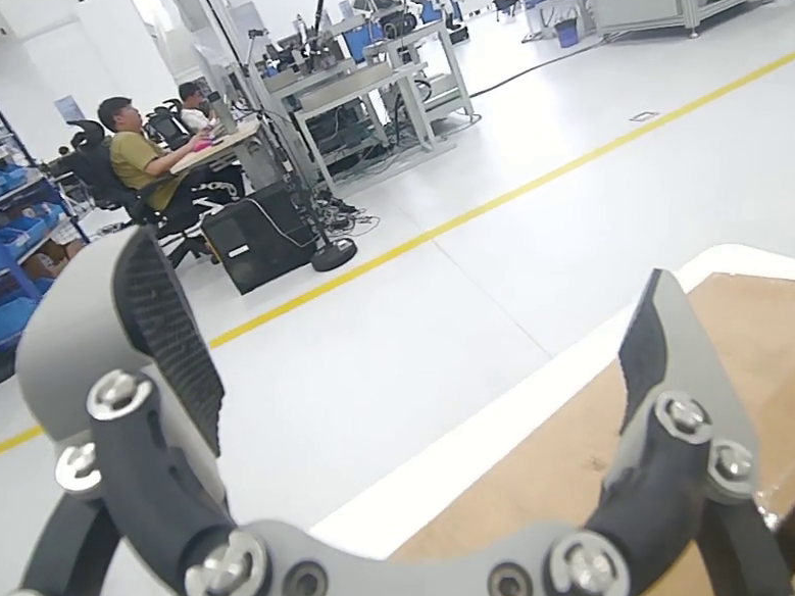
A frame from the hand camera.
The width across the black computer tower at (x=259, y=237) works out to 49.0 centimetres.
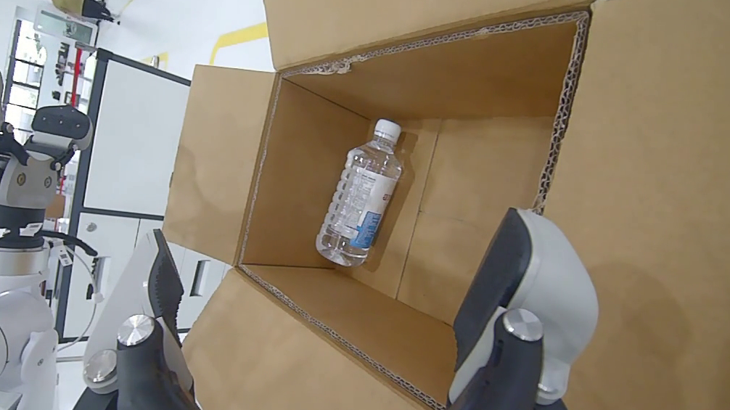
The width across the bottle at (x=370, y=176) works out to 6.5 centimetres.
